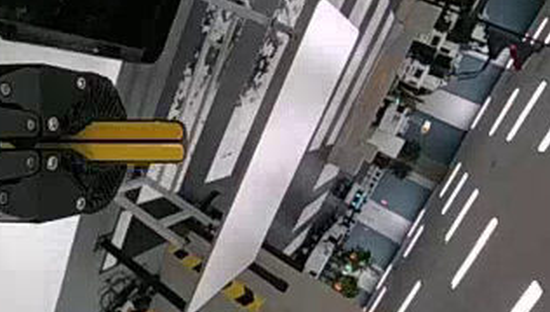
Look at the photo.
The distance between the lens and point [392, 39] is 6.37 meters.
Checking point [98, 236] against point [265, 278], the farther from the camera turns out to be point [265, 278].
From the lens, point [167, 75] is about 1.83 meters away.
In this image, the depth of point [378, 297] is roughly 12.82 meters.
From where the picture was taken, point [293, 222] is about 6.98 meters away.
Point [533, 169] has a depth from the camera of 5.58 meters.
